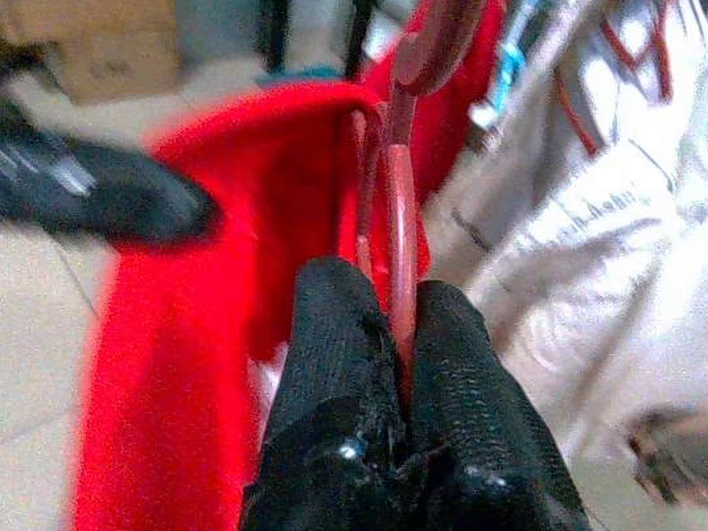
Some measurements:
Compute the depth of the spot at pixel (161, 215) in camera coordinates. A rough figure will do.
It's about 14 centimetres away.
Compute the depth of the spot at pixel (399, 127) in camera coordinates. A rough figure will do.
It's about 10 centimetres away.
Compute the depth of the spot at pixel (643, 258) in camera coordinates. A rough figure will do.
It's about 37 centimetres away.
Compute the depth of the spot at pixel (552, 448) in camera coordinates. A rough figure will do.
It's about 6 centimetres away.
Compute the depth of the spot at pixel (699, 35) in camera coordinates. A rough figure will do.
It's about 38 centimetres away.
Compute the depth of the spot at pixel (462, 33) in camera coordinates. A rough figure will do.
It's about 7 centimetres away.
